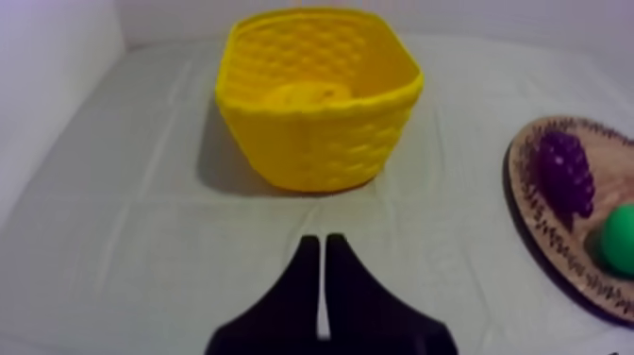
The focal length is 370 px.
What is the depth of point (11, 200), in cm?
37.2
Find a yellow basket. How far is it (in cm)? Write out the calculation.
Location: (321, 142)
Edges: (215, 100), (417, 100)
Apparent size = 417 - 215 = 202 px
True size ~ 17.6 cm
Distance from the camera = focal length * true size / apparent size = 370 * 17.6 / 202 = 32.2 cm
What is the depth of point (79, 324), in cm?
26.1
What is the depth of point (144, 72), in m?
0.618
